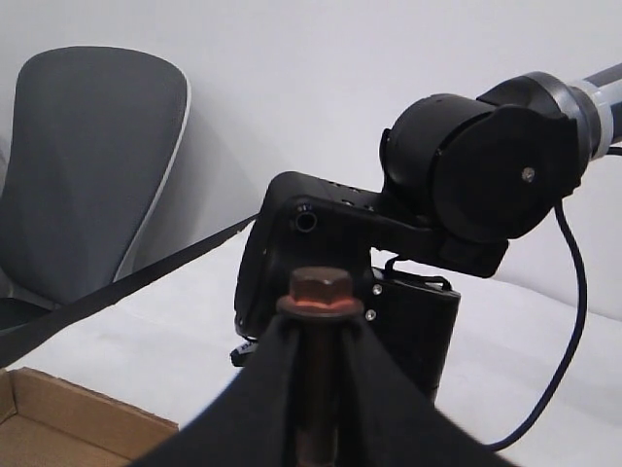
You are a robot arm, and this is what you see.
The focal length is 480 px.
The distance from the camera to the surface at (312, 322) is 10 centimeters.
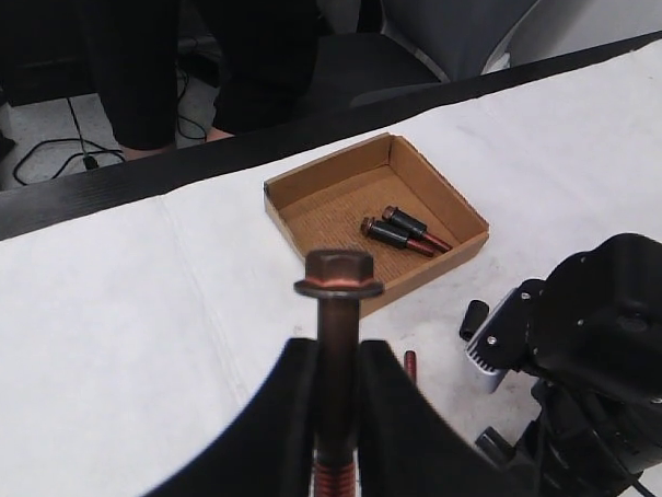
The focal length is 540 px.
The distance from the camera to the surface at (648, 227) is 56 centimeters.
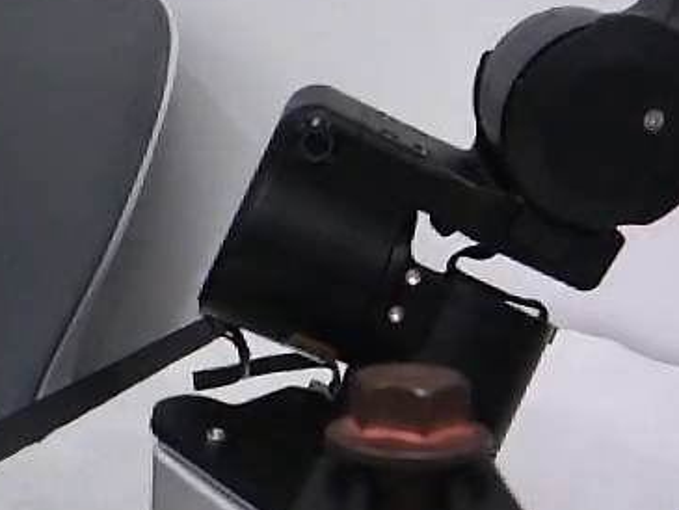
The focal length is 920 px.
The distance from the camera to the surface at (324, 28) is 81 centimeters.
